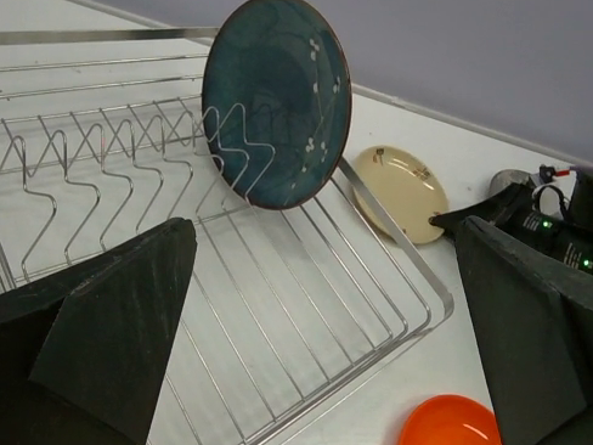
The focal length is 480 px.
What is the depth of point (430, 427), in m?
0.448
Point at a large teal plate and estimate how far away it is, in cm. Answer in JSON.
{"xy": [276, 84], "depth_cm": 46.6}
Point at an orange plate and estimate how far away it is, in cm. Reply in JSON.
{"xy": [450, 427], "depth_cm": 45.8}
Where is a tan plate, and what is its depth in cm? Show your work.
Position in the image: (401, 181)
Endpoints: (374, 147), (442, 233)
Size in the image = sqrt((442 - 374)^2 + (233 - 147)^2) = 110 px
Actual size: about 15.1 cm
Depth = focal length * actual size / size in the image = 480 * 15.1 / 110 = 65.9 cm
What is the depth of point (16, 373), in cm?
7.0
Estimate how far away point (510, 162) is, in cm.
85.2
